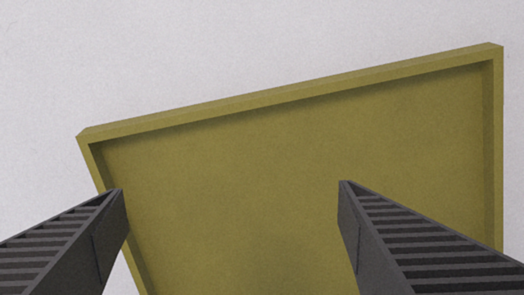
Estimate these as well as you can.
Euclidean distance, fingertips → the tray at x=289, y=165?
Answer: 137 mm
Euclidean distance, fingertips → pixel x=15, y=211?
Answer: 219 mm
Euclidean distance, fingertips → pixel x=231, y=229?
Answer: 157 mm
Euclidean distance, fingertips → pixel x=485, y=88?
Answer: 191 mm
